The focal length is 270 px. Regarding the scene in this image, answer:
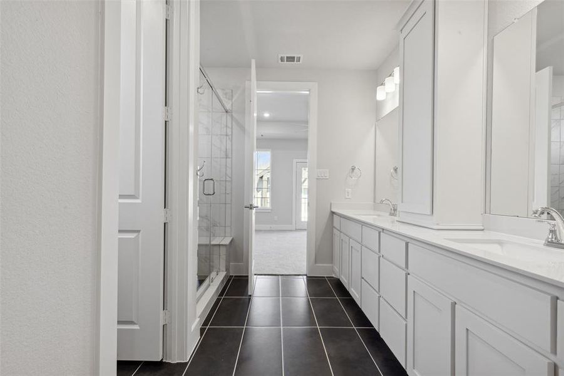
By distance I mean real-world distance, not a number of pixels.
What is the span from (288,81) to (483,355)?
315 cm

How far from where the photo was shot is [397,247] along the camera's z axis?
5.16 ft

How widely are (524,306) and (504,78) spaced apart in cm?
129

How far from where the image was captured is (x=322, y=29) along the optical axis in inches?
101

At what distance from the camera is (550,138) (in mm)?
1237

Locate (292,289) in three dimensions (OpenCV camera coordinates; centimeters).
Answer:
(11, 108, 287)

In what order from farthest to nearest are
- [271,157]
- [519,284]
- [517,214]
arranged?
[271,157] > [517,214] > [519,284]

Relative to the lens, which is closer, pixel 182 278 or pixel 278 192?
pixel 182 278

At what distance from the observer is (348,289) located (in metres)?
2.61

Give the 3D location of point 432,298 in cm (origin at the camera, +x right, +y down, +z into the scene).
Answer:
(68, 50, 121)

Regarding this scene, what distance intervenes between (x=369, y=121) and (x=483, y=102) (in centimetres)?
182

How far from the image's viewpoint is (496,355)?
0.88 m

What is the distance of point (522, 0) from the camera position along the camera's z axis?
55.9 inches

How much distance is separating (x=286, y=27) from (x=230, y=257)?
8.47 ft

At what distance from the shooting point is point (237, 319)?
85.5 inches

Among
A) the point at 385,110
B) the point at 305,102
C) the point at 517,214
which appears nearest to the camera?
the point at 517,214

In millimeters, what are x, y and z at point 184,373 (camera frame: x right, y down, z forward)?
(-542, 1037, 1506)

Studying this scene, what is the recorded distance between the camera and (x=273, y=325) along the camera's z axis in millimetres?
2086

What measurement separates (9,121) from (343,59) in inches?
126

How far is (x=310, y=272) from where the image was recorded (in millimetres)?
3344

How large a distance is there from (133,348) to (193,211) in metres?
0.85

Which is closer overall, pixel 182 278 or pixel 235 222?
pixel 182 278

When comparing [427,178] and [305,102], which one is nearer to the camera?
[427,178]
